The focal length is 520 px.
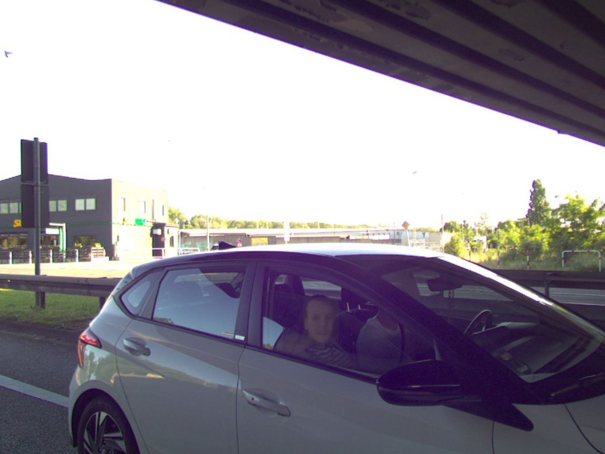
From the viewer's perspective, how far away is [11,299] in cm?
1272

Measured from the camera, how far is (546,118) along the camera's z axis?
15.8m

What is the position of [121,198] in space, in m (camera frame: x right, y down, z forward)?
(-17.07, -2.64, 48.39)

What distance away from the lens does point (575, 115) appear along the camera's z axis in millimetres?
15461

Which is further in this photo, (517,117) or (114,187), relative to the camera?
(114,187)

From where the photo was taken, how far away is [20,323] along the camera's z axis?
8.77 meters

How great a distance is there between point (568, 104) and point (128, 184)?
41954 mm

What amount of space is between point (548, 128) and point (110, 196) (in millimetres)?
39524

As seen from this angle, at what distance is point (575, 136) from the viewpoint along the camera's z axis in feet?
60.3

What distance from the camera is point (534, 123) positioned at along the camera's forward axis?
1624 centimetres

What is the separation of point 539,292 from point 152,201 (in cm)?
5411

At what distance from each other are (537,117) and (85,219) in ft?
137

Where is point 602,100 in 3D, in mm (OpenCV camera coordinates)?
(7771, -3191, 14032)

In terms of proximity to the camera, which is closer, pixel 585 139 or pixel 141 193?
pixel 585 139

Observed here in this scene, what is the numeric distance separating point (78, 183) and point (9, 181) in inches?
316

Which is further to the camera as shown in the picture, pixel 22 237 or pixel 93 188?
pixel 22 237

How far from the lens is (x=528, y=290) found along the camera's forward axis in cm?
255

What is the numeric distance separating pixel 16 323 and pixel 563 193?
54.2m

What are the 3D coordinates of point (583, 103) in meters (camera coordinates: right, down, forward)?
(8.17, -3.49, 15.73)

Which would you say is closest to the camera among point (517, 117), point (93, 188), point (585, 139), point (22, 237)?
point (517, 117)

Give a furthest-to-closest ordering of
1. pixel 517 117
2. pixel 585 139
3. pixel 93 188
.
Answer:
pixel 93 188, pixel 585 139, pixel 517 117

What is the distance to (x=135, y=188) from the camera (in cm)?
5055

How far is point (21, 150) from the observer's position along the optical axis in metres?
10.7
